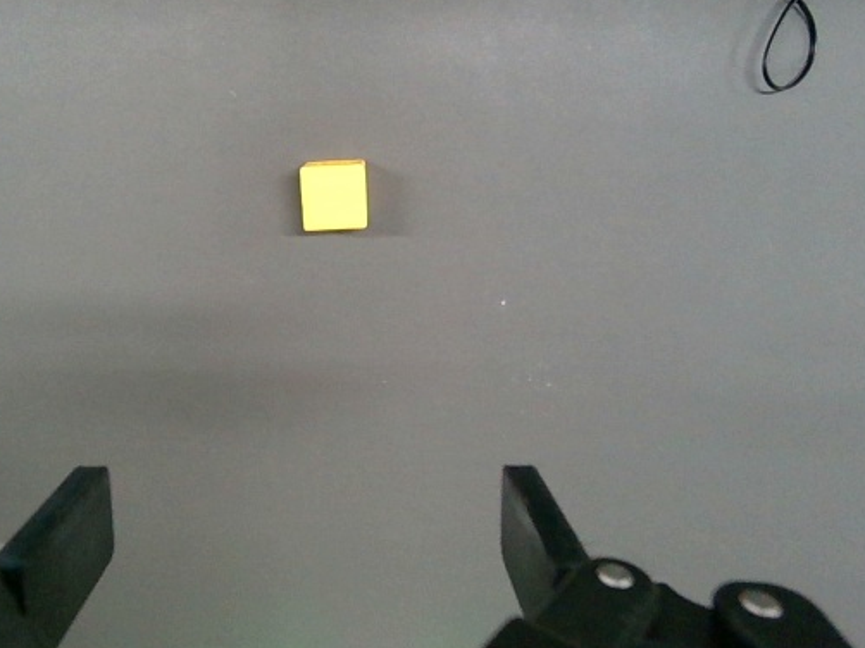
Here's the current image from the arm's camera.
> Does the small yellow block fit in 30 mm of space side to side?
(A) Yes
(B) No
B
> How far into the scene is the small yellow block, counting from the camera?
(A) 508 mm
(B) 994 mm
A
